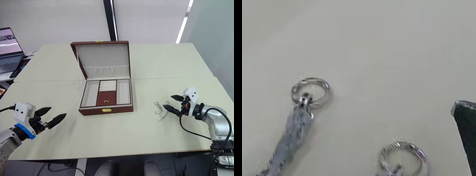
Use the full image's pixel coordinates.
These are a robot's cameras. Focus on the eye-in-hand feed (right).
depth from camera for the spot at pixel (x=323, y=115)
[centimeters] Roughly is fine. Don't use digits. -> Sixteen centimetres
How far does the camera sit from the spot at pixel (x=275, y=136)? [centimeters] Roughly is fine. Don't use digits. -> Fifteen centimetres
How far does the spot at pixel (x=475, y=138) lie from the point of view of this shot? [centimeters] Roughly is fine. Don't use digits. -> Nine centimetres
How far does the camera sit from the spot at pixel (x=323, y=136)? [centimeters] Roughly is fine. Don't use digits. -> Fifteen centimetres
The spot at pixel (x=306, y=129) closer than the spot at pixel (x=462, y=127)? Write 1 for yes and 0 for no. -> 0
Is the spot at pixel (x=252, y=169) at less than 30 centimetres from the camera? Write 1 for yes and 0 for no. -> 1
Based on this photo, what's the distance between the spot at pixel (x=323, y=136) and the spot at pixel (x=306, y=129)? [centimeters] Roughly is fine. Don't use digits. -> One centimetre
